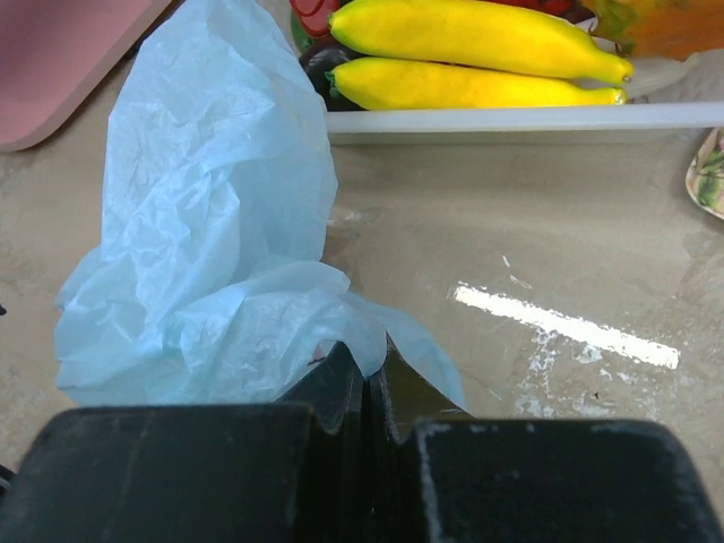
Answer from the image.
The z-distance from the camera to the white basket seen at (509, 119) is 247mm.
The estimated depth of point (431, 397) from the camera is 85mm.
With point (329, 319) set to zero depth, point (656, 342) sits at 192mm.
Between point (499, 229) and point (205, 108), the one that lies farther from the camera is point (499, 229).
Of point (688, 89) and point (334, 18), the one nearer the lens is point (334, 18).
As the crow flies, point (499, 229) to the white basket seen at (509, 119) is 110mm.
